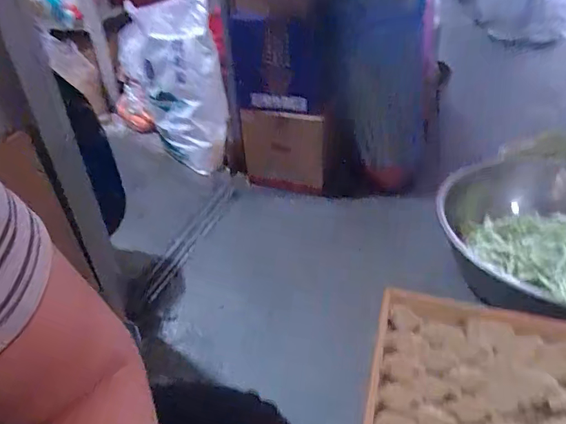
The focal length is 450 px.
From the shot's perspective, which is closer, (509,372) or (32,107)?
(509,372)

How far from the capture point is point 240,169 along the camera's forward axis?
5.288 feet

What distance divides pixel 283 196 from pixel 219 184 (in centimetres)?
33.3

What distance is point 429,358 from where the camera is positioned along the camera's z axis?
0.51 metres

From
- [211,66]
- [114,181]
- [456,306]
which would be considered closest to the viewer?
[456,306]

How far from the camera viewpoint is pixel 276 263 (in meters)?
1.30

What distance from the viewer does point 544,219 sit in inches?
49.49

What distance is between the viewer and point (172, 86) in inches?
58.96

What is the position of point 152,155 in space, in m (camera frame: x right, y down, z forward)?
(-0.503, -0.219, 1.724)

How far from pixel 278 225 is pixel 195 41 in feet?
2.16

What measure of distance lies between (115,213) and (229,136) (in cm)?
62.9

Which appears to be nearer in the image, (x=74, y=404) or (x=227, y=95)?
(x=74, y=404)

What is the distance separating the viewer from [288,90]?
1.36 metres

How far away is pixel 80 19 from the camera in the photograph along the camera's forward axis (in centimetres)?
173.8

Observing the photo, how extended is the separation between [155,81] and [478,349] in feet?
4.57

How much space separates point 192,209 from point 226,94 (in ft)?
1.35

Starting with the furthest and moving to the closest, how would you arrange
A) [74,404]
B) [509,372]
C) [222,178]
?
[222,178] > [509,372] > [74,404]

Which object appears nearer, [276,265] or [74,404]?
[74,404]

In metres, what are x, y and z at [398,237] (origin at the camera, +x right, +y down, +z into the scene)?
(0.301, 0.067, 1.162)

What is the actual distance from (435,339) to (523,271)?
0.67 meters

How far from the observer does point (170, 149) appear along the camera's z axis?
1.69 metres

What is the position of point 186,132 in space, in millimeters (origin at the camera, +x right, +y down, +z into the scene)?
(-350, -290, 1619)

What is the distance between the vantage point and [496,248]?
113.3 centimetres
